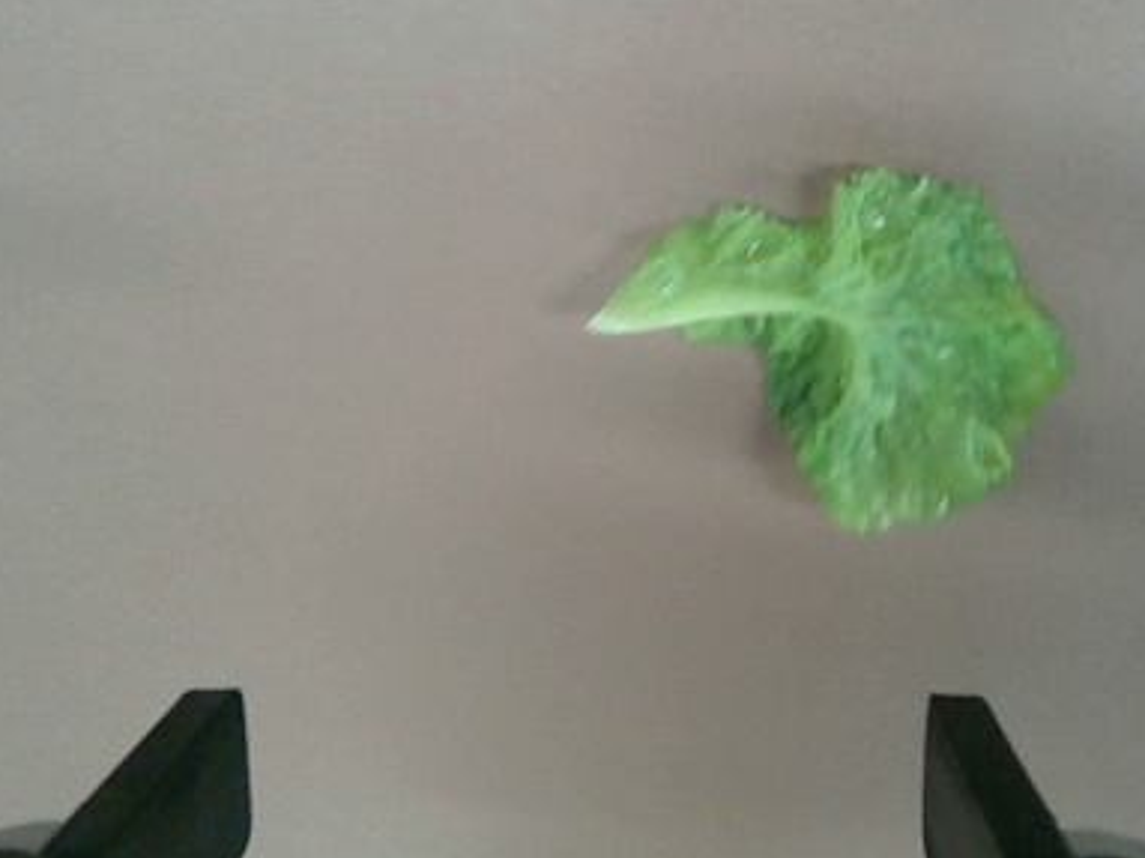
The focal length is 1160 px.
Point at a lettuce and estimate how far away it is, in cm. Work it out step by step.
Pixel: (883, 345)
Edge pixels: (717, 209), (1018, 441)
Size in the image = √((1018 - 717)² + (441 - 209)²) = 380 px
Real size ≈ 14.5 cm
Distance from the camera = focal length × real size / size in the image = 1160 × 14.5 / 380 = 44.3 cm
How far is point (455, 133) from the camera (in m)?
0.418
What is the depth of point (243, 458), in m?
0.454
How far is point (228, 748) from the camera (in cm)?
14.7
